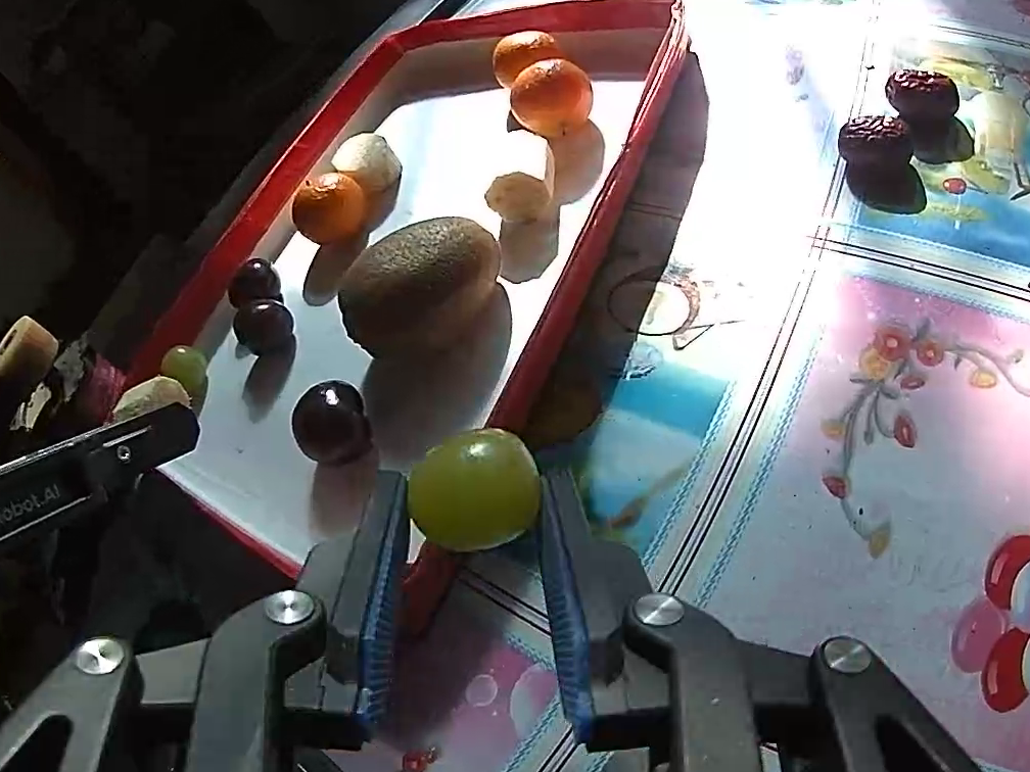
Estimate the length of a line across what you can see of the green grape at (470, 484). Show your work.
Actual span: about 2.2 cm
Opposite edges: (452, 436), (494, 548)
Span in pixels = sqrt((494 - 452)^2 + (548 - 436)^2) = 120 px
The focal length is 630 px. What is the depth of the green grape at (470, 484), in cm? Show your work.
Distance = focal length * actual span / span in pixels = 630 * 2.2 / 120 = 11.6 cm
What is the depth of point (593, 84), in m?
0.29
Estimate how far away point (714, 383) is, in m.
0.18
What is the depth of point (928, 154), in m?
0.18
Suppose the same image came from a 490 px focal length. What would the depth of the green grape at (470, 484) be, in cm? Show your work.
Distance = focal length * actual span / span in pixels = 490 * 2.2 / 120 = 9.0 cm
